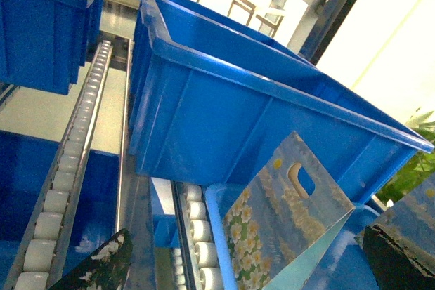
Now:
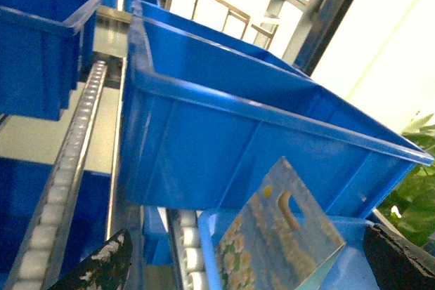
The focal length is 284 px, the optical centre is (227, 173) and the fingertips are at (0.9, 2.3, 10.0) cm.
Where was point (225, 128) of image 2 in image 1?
[237, 101]
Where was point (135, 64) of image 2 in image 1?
[153, 34]
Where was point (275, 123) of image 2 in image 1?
[285, 99]
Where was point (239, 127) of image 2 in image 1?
[250, 101]
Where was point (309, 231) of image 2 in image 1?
[319, 198]
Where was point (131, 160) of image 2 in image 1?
[143, 130]
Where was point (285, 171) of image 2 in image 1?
[296, 144]
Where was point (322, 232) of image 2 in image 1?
[333, 198]
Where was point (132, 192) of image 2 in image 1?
[142, 164]
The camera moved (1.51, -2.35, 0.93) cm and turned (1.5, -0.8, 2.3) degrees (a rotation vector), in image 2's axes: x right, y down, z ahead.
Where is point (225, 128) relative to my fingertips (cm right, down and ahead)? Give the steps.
Same point in image 1: (237, 101)
Lens distortion: small
Corrected for the turn = (237, 101) rotated by (-1.5, 0.8, -2.3) degrees = (238, 108)
Parallax in y = 108 - 128 = -20 px
Pixels from centre = 108 - 173 = -65 px
Depth = (focal length * move down - pixels from centre * move ahead) / parallax = (284 * (-2.35) - (-65) * 0.93) / (-20) = (-667.4 - (-60.45)) / (-20) = -606.95 / (-20) = 30.3 cm
Right of the camera = (x - centre x) * depth / focal length = (225 - 227) * 30.3 / 284 = -0.2 cm
Down from the camera = (y - centre y) * depth / focal length = (128 - 173) * 30.3 / 284 = -4.8 cm
Offset = (right, down, depth) - fingertips = (-0.2, -4.8, 30.3) - (0.9, 2.3, 10.0) = (-1.1, -7.1, 20.3) cm
Would closing now pinch that exact spot? no
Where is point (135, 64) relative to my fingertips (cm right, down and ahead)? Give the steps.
Same point in image 1: (153, 34)
Lens distortion: small
Corrected for the turn = (153, 34) rotated by (-1.5, 0.8, -2.3) degrees = (153, 47)
Parallax in x = 153 - 135 = 18 px
Pixels from centre = 153 - 227 = -74 px
Depth = (focal length * move right - pixels from centre * move ahead) / parallax = (284 * 1.51 - (-74) * 0.93) / 18 = (428.84 - (-68.82)) / 18 = 497.66 / 18 = 27.6 cm
Right of the camera = (x - centre x) * depth / focal length = (135 - 227) * 27.6 / 284 = -8.9 cm
Down from the camera = (y - centre y) * depth / focal length = (64 - 173) * 27.6 / 284 = -10.6 cm
Offset = (right, down, depth) - fingertips = (-8.9, -10.6, 27.6) - (0.9, 2.3, 10.0) = (-9.8, -12.9, 17.6) cm
Would closing now pinch that exact spot? no
